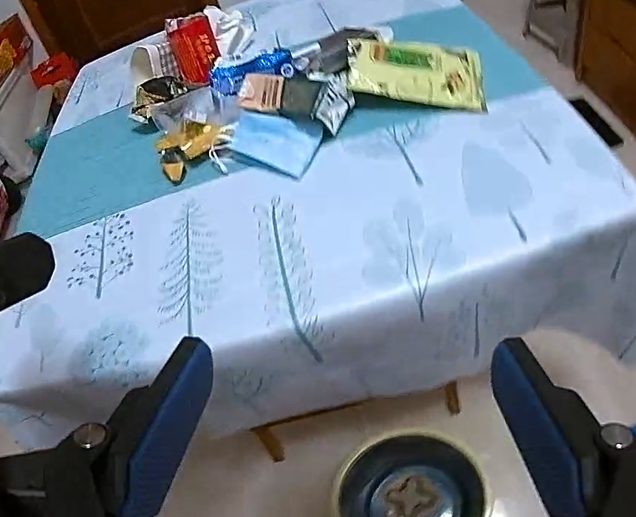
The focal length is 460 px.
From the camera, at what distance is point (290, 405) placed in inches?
17.15

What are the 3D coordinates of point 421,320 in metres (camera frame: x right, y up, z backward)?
(0.080, -0.049, -0.344)

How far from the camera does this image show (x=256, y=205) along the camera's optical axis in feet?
1.33

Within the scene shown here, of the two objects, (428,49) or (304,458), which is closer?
(428,49)

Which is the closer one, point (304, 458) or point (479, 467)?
point (479, 467)

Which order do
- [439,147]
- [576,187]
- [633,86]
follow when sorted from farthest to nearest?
[633,86]
[439,147]
[576,187]

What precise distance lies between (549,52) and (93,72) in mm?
1637

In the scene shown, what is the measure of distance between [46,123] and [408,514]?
6.495ft

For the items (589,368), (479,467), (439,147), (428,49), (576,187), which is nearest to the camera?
(576,187)

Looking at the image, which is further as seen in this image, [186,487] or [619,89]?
[619,89]

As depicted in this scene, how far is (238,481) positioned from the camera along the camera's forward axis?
893 millimetres

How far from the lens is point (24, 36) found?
66.16 inches

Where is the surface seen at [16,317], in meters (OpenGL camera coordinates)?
(-0.323, -0.069, -0.405)

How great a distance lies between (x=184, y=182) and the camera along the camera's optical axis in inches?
17.89

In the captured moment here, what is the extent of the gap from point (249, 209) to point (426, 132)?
0.597ft

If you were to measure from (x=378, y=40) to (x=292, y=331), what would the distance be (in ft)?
1.10

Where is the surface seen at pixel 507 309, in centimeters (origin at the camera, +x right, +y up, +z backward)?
(16.2, -4.6, -36.5)

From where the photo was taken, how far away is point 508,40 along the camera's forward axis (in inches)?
62.85

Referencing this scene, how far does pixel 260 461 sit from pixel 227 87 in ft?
2.52

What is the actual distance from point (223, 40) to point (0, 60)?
5.952 ft

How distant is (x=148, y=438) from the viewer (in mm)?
78

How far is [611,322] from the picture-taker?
16.24 inches

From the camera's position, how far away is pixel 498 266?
319 mm
